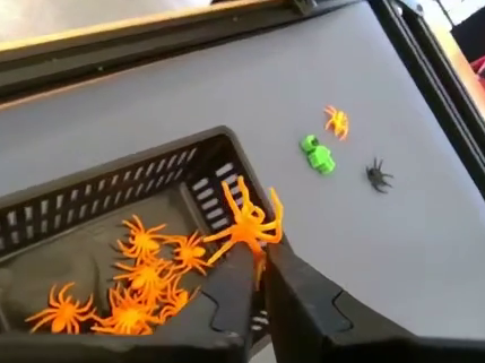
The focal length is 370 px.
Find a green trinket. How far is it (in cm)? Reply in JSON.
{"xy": [318, 155], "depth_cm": 30.6}
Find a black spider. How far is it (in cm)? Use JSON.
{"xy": [378, 175], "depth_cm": 34.7}
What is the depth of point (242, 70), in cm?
30.3
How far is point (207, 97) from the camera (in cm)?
27.8
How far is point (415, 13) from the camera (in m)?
0.451
